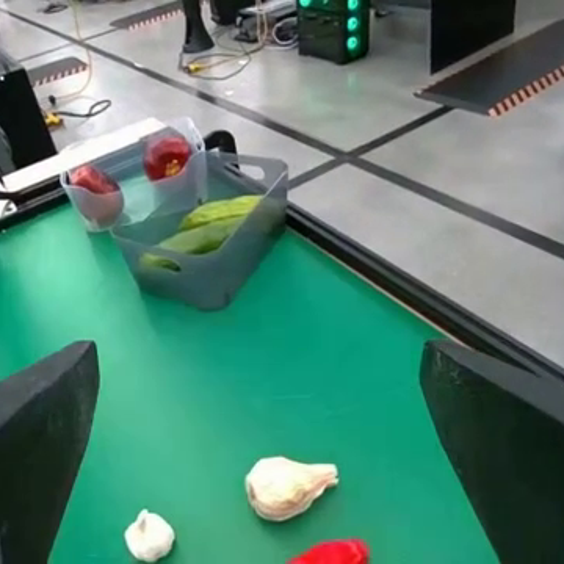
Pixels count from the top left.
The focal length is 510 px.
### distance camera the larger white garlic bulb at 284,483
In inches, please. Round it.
14 inches

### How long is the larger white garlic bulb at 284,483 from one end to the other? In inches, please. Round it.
2 inches

